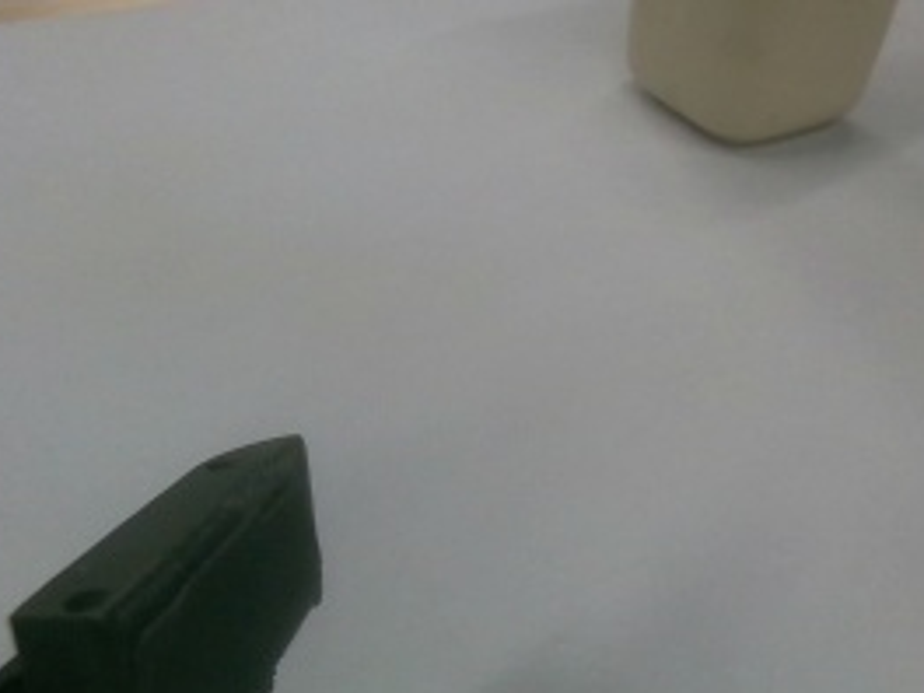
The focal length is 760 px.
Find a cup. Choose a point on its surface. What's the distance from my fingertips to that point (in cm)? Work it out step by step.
Where the fingertips would meet: at (643, 470), depth ≈ 11.4 cm
Cup: at (754, 61), depth ≈ 26.6 cm
Ahead = object depth − fingertip depth = 26.6 − 11.4 = 15.2 cm
Right of the fingertips ≈ 5.2 cm
Down from the fingertips ≈ -13.4 cm
Straight-line distance = √(ahead² + right² + down²) = √(15.2² + 5.2² + (-13.4)²) = 20.9 cm
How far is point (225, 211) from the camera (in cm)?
23.8
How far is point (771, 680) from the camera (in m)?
0.15
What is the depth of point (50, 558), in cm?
15.3
